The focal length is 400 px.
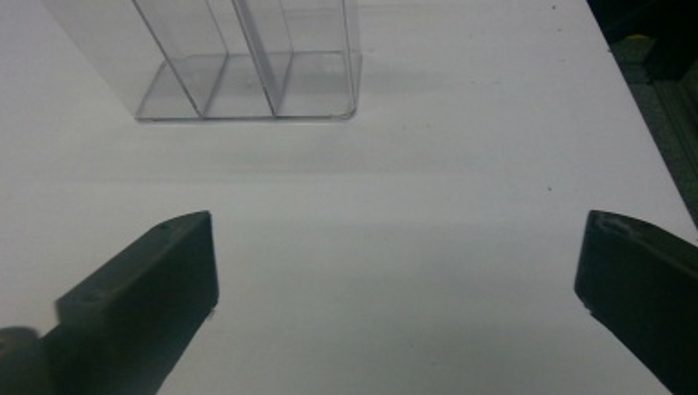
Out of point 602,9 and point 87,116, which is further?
point 602,9

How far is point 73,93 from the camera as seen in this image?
0.813 feet

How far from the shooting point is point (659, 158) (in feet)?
0.580

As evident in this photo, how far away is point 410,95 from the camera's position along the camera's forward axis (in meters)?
0.217

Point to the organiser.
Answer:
[238,55]

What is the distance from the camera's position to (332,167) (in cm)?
19.3

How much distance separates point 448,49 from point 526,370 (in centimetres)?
18.1

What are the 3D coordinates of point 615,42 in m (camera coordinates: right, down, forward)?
(0.787, -0.458, 1.141)

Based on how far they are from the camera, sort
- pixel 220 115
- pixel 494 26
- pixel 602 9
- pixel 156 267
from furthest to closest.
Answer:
pixel 602 9
pixel 494 26
pixel 220 115
pixel 156 267

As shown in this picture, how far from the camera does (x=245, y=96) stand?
0.209 m

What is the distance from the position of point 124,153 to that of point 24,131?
2.80 inches

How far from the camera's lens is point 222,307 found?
0.157 meters

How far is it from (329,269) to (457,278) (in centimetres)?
5.2

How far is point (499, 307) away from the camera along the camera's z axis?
146 mm

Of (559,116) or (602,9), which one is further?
(602,9)

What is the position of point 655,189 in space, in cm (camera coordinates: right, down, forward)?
(13.4, -0.4, 16.8)

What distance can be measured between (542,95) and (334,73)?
0.365 feet

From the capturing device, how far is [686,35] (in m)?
0.955
